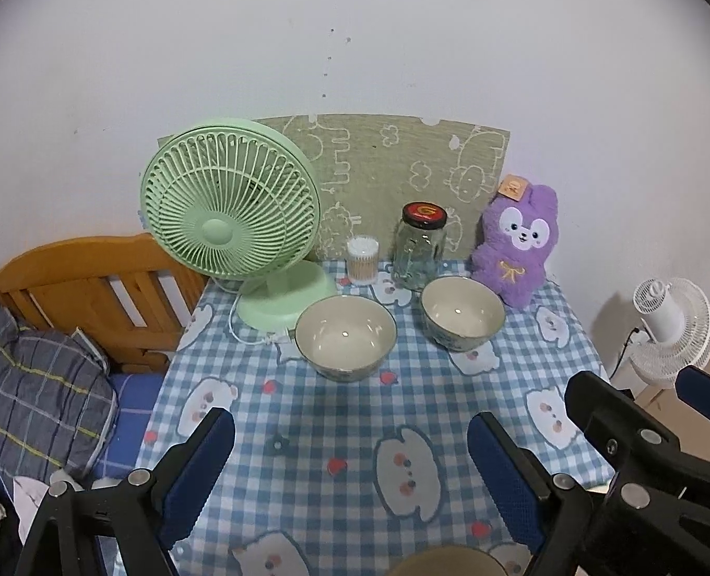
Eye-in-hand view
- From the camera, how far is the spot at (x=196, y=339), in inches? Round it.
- 19 in
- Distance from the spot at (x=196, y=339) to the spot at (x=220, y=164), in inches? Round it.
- 12 in
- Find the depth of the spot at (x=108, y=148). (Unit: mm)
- 429 mm
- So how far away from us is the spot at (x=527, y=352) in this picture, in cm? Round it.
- 45 cm
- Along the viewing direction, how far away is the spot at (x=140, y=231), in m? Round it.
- 0.55 m
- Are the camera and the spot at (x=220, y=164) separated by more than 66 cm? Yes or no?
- No
